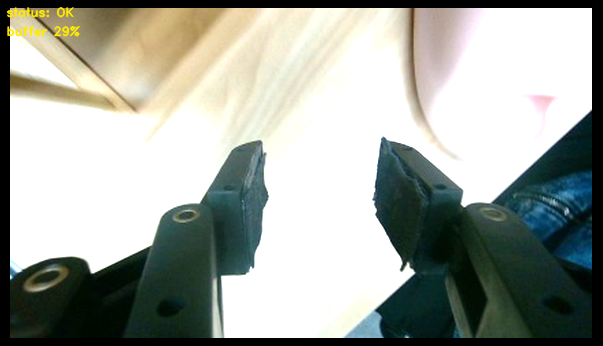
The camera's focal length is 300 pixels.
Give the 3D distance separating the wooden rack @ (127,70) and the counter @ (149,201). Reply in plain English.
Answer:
The segment joining the wooden rack @ (127,70) and the counter @ (149,201) has a length of 12.2 cm.
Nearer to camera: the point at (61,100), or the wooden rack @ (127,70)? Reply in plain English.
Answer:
In the depth comparison of the point at (61,100) and the wooden rack @ (127,70), the closer one is the point at (61,100).
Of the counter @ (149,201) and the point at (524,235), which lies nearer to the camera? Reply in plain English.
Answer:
Out of the counter @ (149,201) and the point at (524,235), closest to the camera is the point at (524,235).
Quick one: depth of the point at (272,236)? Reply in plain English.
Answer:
The range from the camera to the point at (272,236) is 29.0 cm.
